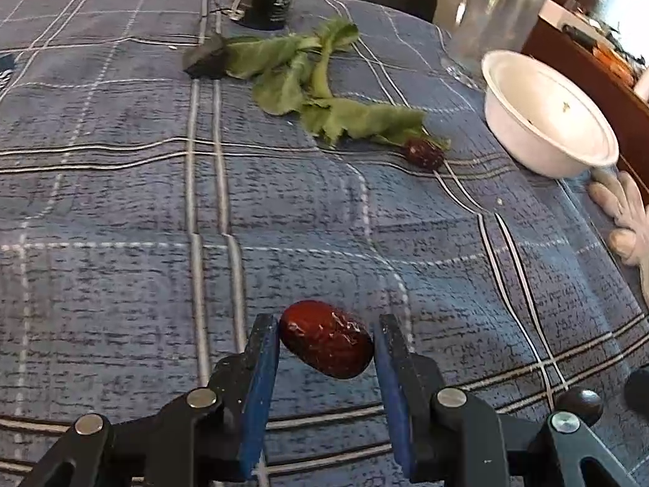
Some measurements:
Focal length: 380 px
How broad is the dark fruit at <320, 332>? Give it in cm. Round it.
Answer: Roughly 2 cm.
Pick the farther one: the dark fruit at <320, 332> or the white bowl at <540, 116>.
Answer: The white bowl.
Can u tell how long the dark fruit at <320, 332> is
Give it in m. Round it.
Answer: Roughly 0.03 m.
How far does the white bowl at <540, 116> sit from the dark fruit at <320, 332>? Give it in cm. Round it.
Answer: Roughly 34 cm.
